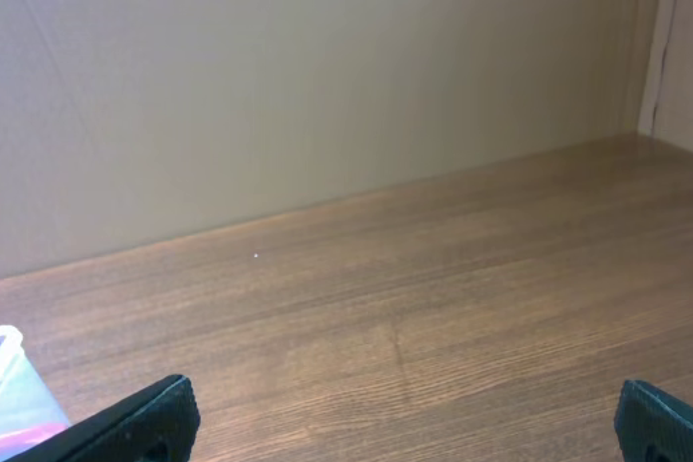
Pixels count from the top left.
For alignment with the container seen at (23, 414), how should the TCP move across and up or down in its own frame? 249 mm left, 148 mm down
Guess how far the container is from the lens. 279 mm
